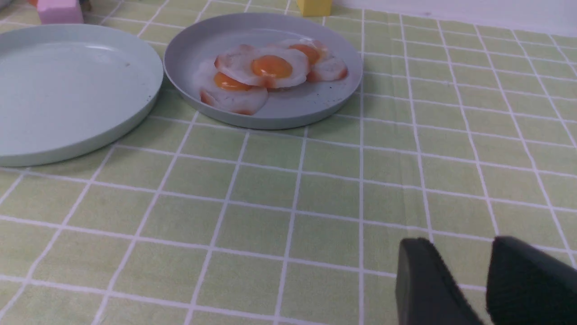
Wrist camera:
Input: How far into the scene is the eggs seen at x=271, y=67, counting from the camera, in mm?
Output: 374 millimeters
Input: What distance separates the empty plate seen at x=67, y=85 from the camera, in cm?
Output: 35.9 centimeters
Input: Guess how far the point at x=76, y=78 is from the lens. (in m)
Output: 0.369 meters
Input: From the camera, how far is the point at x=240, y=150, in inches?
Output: 12.7 inches
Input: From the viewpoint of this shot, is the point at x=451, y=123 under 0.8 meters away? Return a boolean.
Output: true
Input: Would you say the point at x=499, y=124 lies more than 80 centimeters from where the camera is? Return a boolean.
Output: false
